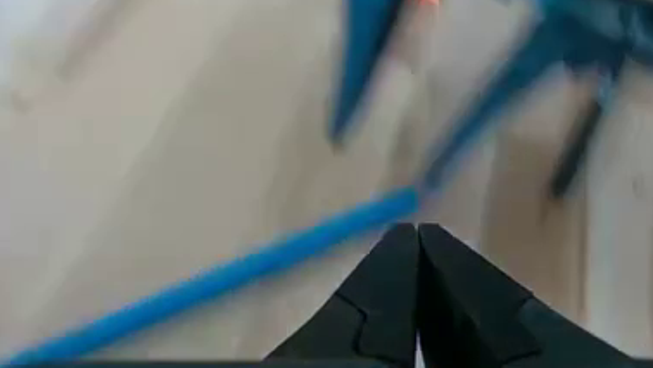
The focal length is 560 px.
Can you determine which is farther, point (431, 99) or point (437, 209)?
point (431, 99)

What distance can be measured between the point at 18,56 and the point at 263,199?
121 mm

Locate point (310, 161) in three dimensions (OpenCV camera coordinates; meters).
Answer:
(-0.006, -0.009, 0.228)

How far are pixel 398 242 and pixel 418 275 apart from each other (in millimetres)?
12

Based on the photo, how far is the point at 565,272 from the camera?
21.5 centimetres

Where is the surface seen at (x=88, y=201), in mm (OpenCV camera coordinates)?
(-84, 6, 208)

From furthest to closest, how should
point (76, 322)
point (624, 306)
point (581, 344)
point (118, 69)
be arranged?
point (118, 69) > point (624, 306) > point (76, 322) > point (581, 344)

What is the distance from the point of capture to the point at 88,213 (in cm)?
20.5

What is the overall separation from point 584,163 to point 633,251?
0.145 ft

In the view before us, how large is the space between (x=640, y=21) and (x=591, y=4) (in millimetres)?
17

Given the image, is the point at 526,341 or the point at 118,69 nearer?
the point at 526,341

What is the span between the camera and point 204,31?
258mm

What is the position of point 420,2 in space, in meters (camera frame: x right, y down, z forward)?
(0.050, -0.096, 0.287)

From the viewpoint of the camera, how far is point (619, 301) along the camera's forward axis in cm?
21.1

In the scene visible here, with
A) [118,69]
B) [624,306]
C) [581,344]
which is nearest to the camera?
[581,344]

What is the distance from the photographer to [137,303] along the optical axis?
0.625 ft

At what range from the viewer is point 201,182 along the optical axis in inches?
8.55

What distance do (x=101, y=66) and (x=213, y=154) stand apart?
0.213ft

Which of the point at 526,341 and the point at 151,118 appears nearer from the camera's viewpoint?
the point at 526,341

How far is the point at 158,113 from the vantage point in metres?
0.231

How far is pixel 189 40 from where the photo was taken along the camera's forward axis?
255 mm

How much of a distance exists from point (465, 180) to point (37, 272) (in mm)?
161

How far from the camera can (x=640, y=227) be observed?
0.755 feet
